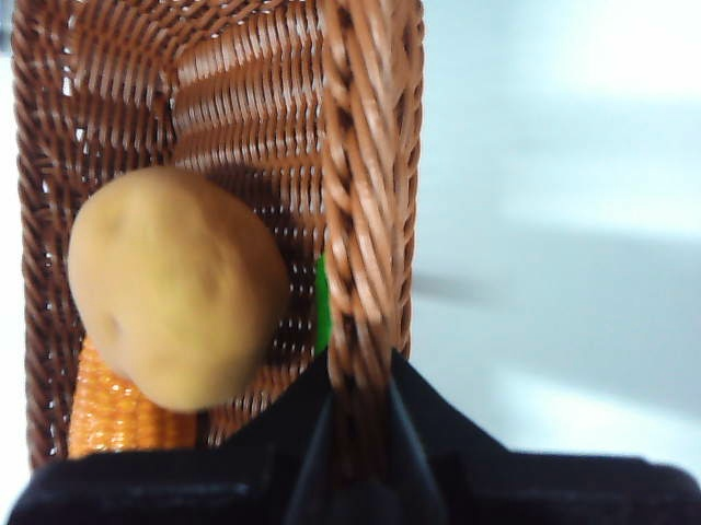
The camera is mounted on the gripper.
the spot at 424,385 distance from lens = 0.105 m.
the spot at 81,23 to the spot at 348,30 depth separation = 0.110 m.
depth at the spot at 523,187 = 0.225 m.
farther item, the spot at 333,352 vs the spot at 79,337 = The spot at 79,337.
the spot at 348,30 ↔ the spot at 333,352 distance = 0.068 m.
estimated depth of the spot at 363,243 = 0.103 m.
